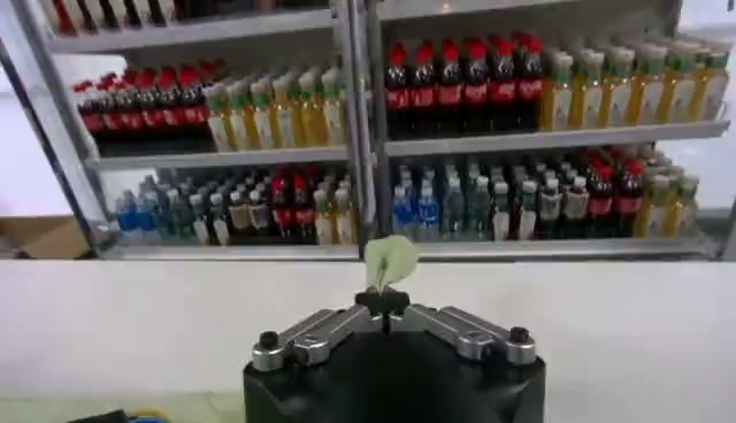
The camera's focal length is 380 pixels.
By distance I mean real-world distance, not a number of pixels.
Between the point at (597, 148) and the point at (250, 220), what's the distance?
Around 115.0 cm.
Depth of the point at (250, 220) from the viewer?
The camera is 127.3 cm from the point at (250, 220).
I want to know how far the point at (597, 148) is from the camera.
120.3 cm, roughly.
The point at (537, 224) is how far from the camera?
It's about 115.3 cm away.
